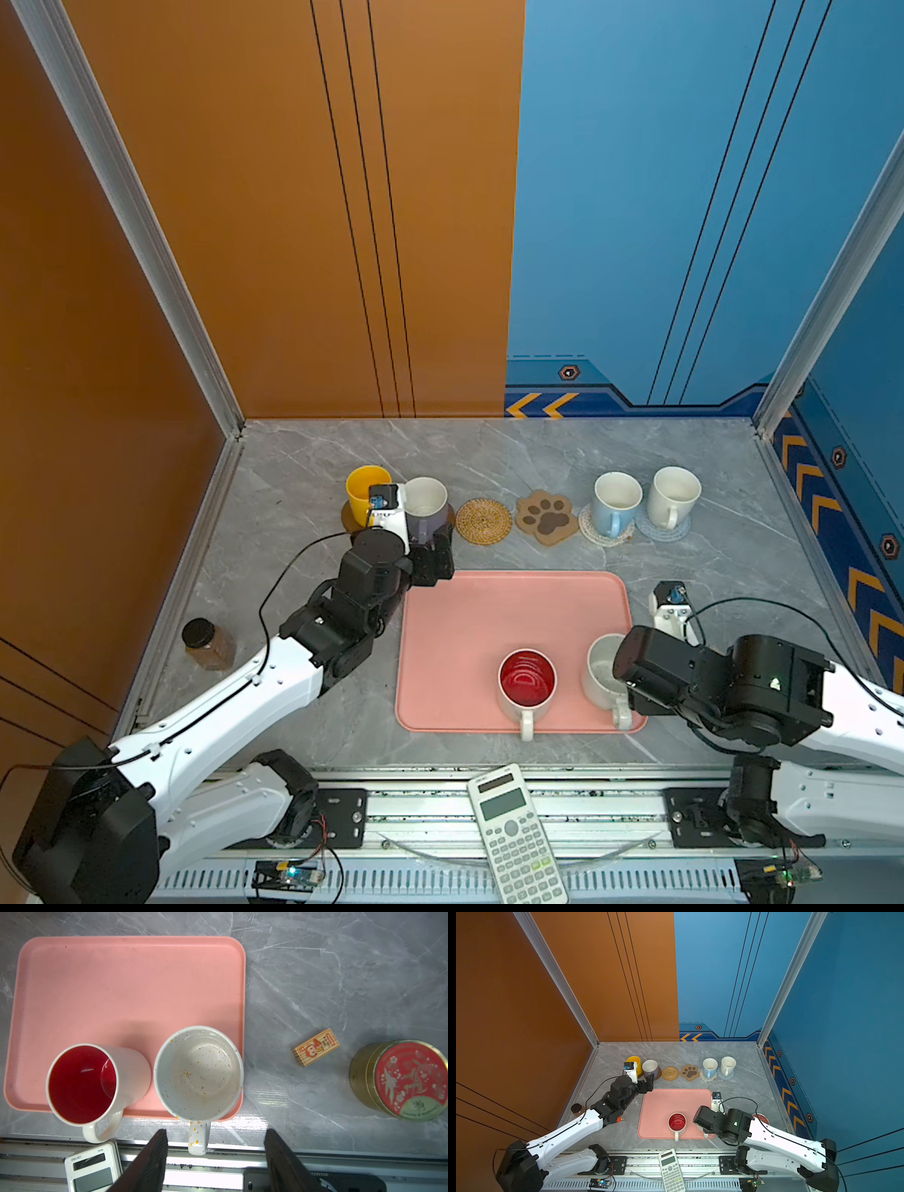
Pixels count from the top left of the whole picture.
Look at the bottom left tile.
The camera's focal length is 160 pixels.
Query: Looking through the gripper camera, what's the vertical distance between the gripper's aim line and the pink tray @ (121,984)?
A. up 5.7 cm
B. down 5.7 cm
Result: A
Query: find the forward offset of the pink tray @ (121,984) from the fingertips along the gripper's axis
A. 117.5 cm
B. 67.3 cm
C. 22.1 cm
D. 38.6 cm
Result: C
Query: Verify: TCP axis passes within 3 cm of the speckled mug @ (198,1074).
A. No
B. Yes
Result: A
Query: Need the left-right offset of the pink tray @ (121,984) wrt the fingertips.
A. left 16.0 cm
B. right 16.0 cm
Result: A
Query: How far is the red-inside mug @ (82,1084) from where the fingertips are?
A. 10.8 cm
B. 21.7 cm
Result: B
Query: Can you tell how far the speckled mug @ (198,1074) is from the camera?
A. 24.1 cm
B. 11.0 cm
C. 16.3 cm
D. 7.5 cm
Result: A
